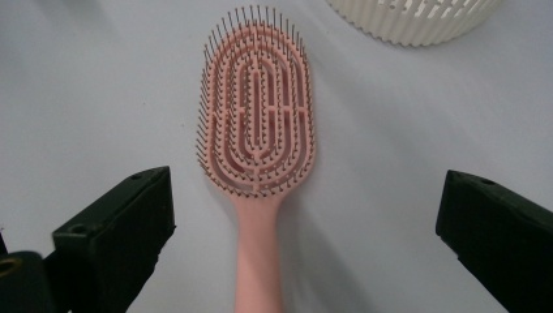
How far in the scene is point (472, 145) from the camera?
7.13 inches

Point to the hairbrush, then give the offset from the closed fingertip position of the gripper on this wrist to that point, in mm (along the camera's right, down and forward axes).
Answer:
(257,150), offset (-20, -10, 58)

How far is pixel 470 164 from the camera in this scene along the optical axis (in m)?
0.177

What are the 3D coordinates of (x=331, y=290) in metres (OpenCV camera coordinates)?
(0.032, 0.076, 0.159)

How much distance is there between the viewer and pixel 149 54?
214mm

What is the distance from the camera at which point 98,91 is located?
0.675 ft

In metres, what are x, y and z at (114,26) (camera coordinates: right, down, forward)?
(-0.128, -0.103, 0.223)

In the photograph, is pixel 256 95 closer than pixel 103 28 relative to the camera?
Yes

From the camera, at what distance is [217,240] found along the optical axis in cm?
17.0

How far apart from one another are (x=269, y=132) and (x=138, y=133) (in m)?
0.092

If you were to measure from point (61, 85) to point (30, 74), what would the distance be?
0.028 meters

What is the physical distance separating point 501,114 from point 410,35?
0.080m

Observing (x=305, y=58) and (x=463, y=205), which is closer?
(x=463, y=205)

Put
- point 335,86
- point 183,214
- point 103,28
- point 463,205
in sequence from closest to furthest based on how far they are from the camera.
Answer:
point 463,205, point 183,214, point 335,86, point 103,28

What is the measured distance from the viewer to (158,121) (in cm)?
19.6

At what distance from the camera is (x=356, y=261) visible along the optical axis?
0.163 meters

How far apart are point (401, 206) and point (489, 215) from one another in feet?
0.339

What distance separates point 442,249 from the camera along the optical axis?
0.163m
